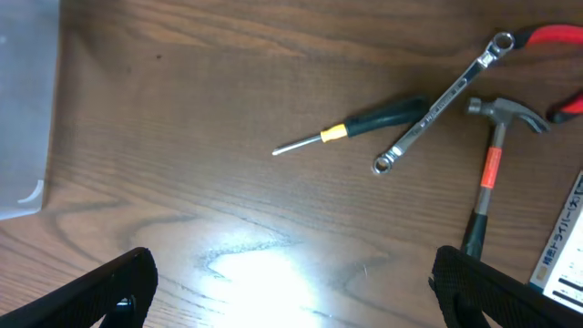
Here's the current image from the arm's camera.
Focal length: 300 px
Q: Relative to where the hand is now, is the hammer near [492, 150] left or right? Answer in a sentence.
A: With the gripper as reference, the hammer near [492, 150] sits to the right.
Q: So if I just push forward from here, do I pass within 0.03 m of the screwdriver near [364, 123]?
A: no
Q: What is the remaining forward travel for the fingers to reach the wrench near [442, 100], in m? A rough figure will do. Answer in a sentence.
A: The forward distance from the fingertips along the gripper's pointing direction to the wrench near [442, 100] is 0.19 m.
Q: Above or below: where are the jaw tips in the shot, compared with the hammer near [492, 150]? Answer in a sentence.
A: The jaw tips appear below the hammer near [492, 150] in the shot.
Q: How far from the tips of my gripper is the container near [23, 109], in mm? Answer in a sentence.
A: The distance from the fingertips to the container near [23, 109] is 418 mm.
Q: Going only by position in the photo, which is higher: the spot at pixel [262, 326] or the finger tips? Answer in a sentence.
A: In the photo, the finger tips appear higher than the spot at pixel [262, 326].
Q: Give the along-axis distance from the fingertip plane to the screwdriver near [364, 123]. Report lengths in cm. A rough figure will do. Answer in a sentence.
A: The forward offset of the screwdriver near [364, 123] from the gripper's fingertips along the tool axis is 19 cm.
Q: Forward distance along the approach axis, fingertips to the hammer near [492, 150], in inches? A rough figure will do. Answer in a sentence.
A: The axial distance from the jaws to the hammer near [492, 150] is 6 in.
